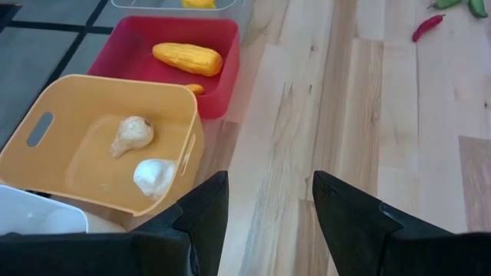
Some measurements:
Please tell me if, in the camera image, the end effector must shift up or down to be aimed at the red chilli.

Up.

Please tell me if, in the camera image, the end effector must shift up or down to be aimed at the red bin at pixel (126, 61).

Up.

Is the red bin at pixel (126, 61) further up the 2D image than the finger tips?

Yes.

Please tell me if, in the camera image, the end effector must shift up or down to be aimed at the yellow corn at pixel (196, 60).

Up.

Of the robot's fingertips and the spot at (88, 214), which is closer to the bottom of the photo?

The spot at (88, 214).

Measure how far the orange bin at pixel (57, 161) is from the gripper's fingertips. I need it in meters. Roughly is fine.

About 0.33 m.

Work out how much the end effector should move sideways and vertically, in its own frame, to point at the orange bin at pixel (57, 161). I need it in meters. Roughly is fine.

Left 0.26 m, down 0.08 m.

